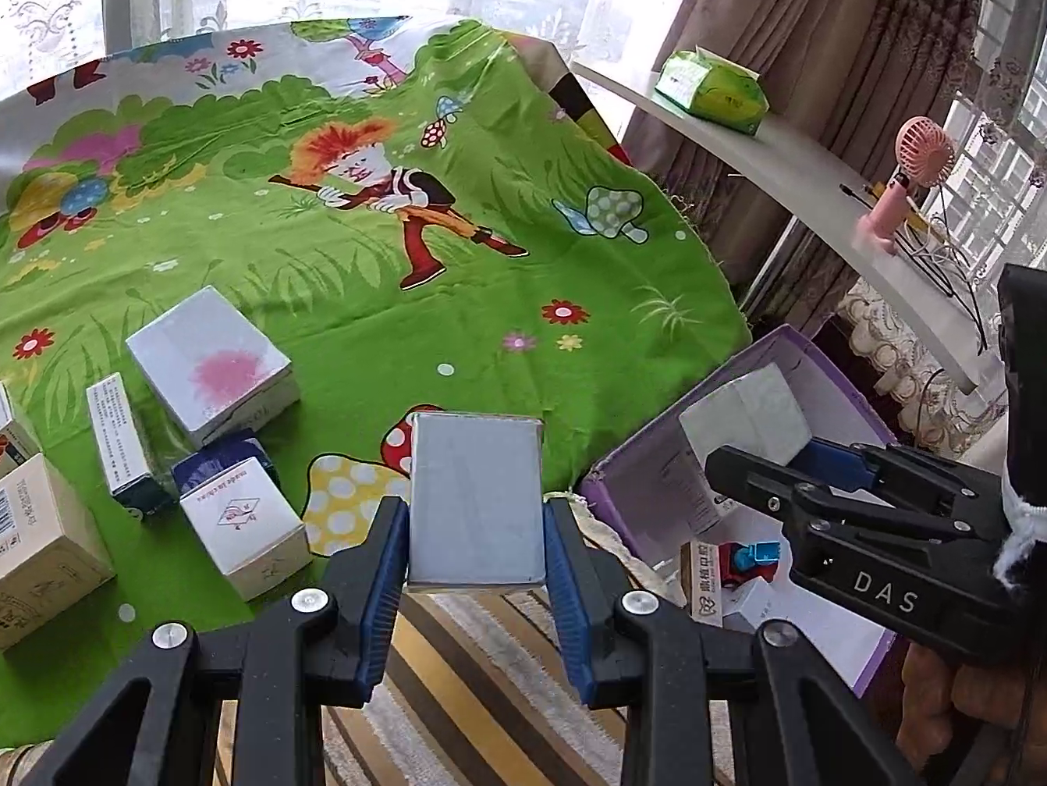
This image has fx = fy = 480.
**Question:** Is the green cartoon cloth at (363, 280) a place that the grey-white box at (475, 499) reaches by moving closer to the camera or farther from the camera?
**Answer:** farther

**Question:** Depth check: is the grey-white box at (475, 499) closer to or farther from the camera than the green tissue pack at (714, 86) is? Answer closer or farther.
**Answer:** closer

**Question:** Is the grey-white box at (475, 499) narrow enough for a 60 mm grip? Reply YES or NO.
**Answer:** YES

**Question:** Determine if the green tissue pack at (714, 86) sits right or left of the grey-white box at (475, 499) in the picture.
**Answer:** right

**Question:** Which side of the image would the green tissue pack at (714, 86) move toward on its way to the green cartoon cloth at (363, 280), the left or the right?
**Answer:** left

